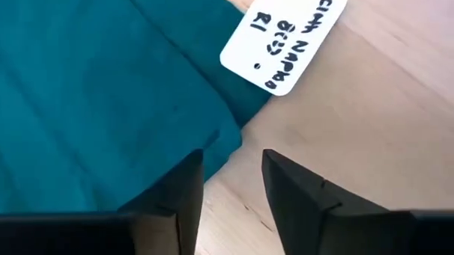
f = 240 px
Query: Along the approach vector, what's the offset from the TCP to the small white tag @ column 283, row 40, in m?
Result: 0.018
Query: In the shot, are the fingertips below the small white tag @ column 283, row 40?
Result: yes
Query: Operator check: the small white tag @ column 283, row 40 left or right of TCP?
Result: right
